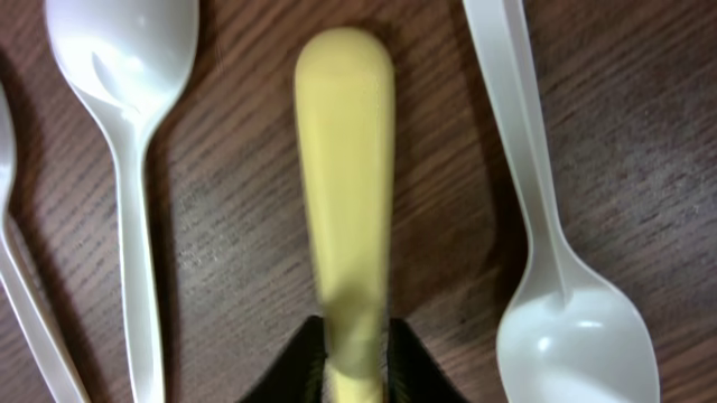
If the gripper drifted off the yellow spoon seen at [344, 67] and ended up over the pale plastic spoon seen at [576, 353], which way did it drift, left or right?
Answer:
right
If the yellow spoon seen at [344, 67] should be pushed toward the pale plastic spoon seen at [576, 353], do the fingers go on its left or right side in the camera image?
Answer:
left
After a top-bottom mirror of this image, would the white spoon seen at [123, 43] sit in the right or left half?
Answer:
left
